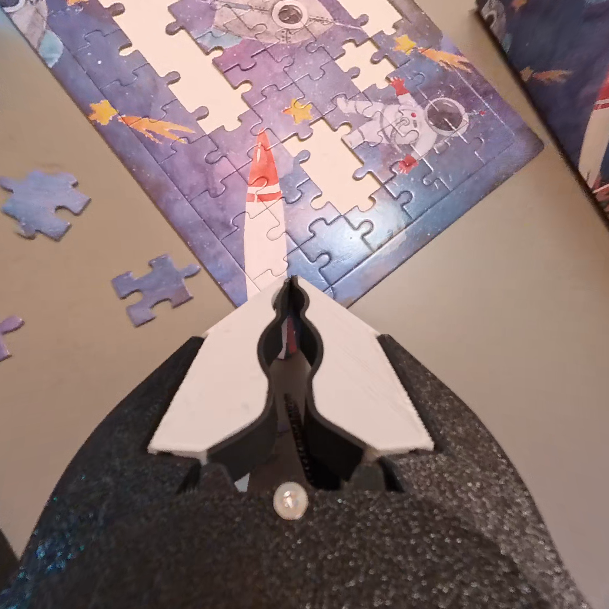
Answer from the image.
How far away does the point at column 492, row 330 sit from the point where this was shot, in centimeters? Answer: 16.9 cm.
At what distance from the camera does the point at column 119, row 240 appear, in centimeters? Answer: 14.9 cm.
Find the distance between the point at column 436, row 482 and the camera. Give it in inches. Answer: 2.3 in.
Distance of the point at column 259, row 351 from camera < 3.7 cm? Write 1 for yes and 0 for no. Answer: 0
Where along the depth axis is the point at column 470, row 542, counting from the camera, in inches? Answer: 1.8 in.
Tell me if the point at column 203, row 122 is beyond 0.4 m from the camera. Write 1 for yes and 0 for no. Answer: 0
